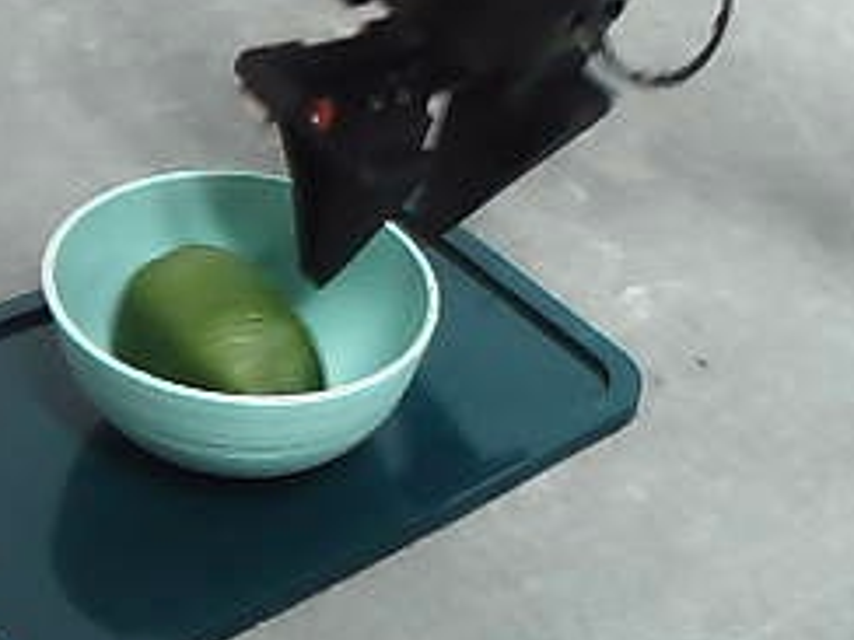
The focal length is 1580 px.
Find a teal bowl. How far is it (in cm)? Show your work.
Location: (376, 316)
Opposite edges: (49, 242), (401, 397)
Size in the image = √((401 - 49)² + (397 - 242)²) = 385 px
Real size ≈ 11.9 cm
Depth = focal length × real size / size in the image = 1580 × 11.9 / 385 = 48.8 cm
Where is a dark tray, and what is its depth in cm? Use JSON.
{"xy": [103, 561], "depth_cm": 48.0}
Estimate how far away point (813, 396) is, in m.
0.61
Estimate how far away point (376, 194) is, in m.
0.50
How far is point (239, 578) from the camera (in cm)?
48.5
